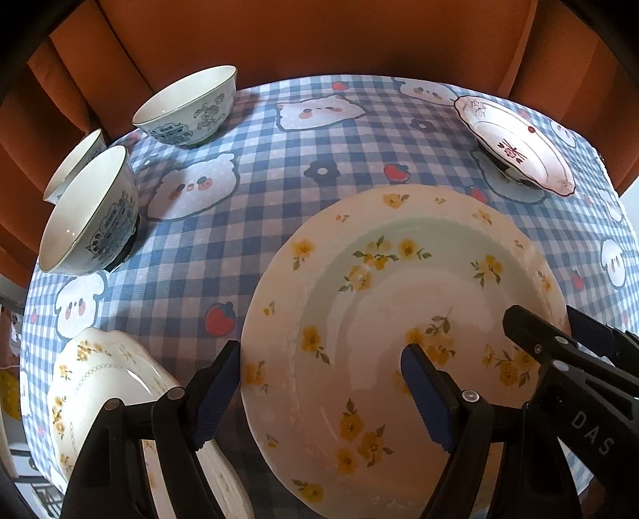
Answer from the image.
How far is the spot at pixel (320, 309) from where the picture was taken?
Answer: Roughly 0.122 m.
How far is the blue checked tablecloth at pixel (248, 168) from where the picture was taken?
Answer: Roughly 0.203 m.
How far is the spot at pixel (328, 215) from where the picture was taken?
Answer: Roughly 0.134 m.
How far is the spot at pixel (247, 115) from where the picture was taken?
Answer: Roughly 0.244 m.
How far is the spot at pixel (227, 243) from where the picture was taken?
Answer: Roughly 0.172 m.
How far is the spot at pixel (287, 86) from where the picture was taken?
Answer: Roughly 0.268 m.
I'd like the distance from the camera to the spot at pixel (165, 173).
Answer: Roughly 0.214 m.
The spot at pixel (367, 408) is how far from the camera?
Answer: Roughly 0.116 m.
